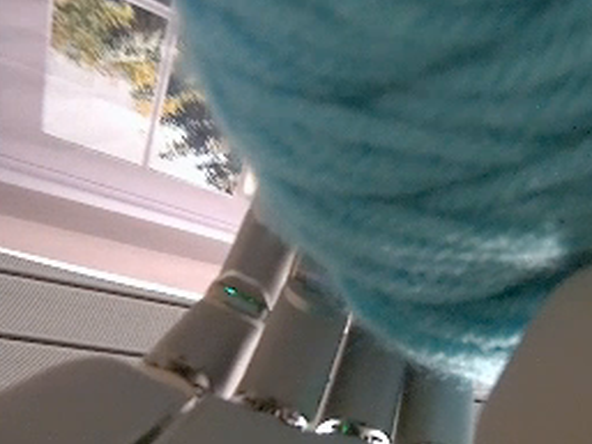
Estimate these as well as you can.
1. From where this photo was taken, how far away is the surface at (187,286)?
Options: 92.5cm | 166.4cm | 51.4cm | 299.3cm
92.5cm
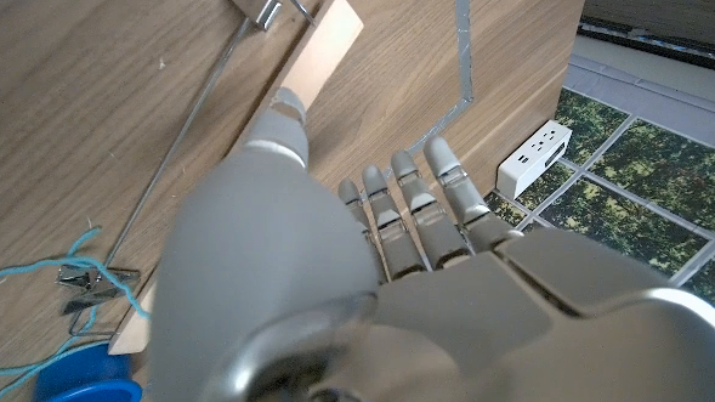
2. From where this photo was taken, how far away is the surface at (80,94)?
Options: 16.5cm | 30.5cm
16.5cm
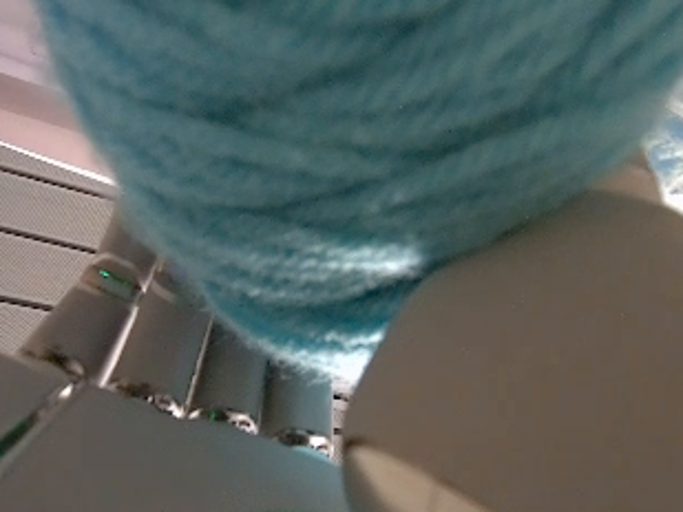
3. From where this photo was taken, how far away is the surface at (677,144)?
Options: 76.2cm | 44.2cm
76.2cm
